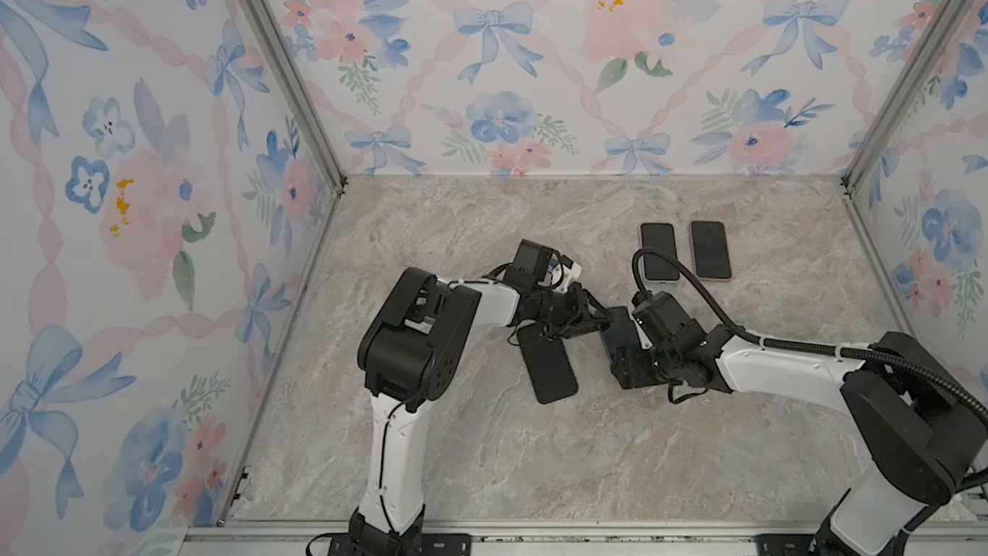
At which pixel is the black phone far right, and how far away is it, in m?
(711, 260), 1.086 m
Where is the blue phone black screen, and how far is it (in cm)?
(659, 239), 112.2 cm
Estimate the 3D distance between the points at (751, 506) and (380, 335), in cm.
60.9
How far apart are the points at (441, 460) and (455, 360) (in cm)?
37.8
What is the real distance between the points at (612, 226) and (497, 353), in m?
0.371
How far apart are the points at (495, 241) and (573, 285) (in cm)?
25.9
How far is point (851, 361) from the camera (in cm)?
52.3
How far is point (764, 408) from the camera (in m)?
0.905
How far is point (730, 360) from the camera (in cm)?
64.1
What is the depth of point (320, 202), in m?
1.219
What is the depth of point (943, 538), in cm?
79.6
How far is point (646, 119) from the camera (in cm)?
115.5
